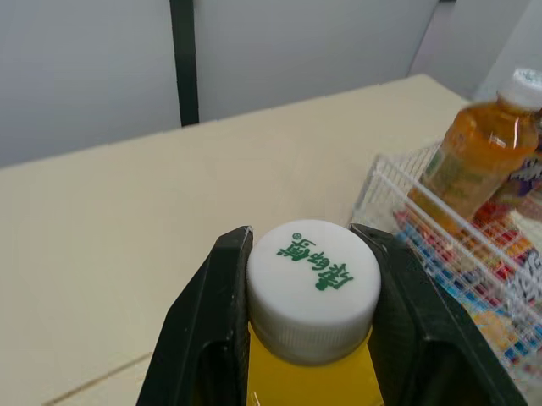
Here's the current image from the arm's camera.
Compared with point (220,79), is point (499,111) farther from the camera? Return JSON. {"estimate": false}
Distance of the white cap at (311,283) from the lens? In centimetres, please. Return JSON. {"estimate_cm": 7.4}
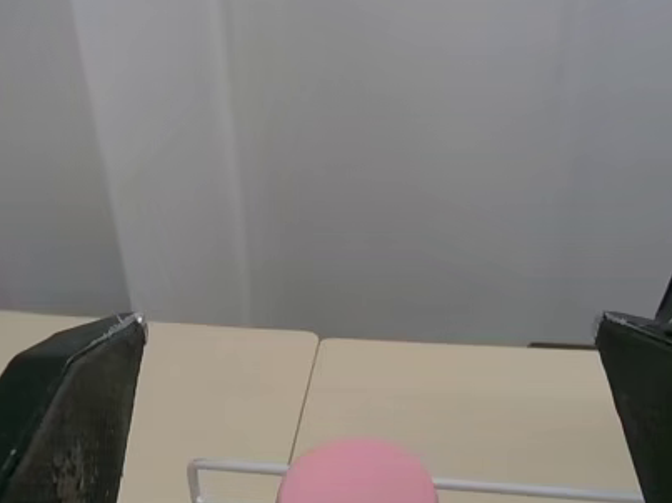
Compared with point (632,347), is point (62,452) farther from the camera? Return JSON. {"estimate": false}
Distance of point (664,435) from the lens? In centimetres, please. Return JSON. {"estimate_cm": 8.3}
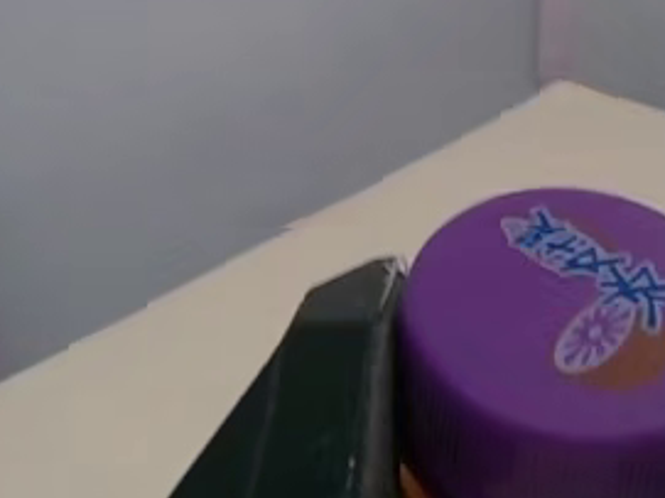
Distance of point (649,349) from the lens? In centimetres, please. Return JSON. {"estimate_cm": 7.6}
